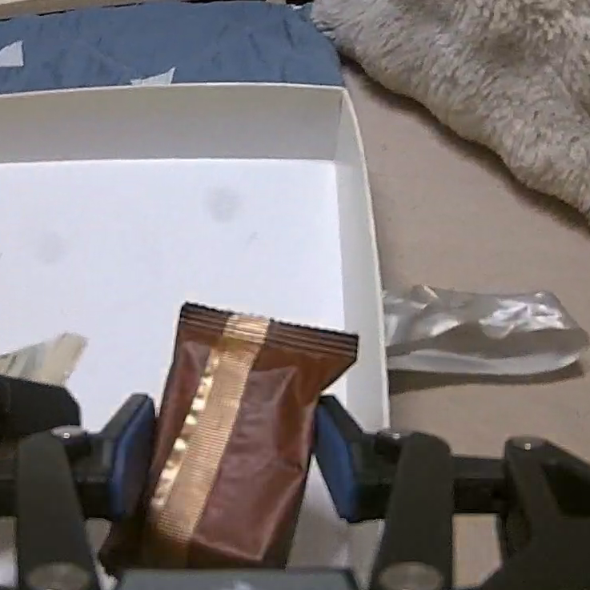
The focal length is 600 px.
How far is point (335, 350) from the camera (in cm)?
13.3
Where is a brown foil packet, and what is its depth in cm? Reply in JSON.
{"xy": [246, 379], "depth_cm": 13.1}
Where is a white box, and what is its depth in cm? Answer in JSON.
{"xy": [86, 214], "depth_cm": 33.3}
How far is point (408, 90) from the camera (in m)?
0.401
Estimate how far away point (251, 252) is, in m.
0.308
